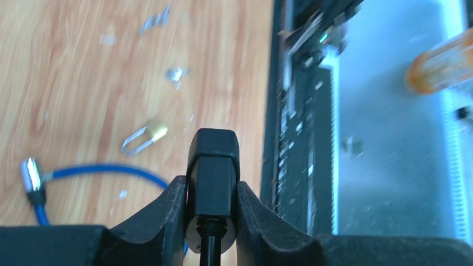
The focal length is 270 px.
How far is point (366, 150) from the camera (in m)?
0.567
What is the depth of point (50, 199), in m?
0.370
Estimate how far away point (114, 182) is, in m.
0.401
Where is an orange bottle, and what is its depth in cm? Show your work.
Pixel: (440, 68)
Opposite edges: (434, 47), (454, 86)
Size in pixels = sqrt((454 - 434)^2 + (86 - 47)^2) = 44 px
Real size ≈ 9.6 cm
Depth = focal length * real size / size in pixels = 270 * 9.6 / 44 = 58.9 cm
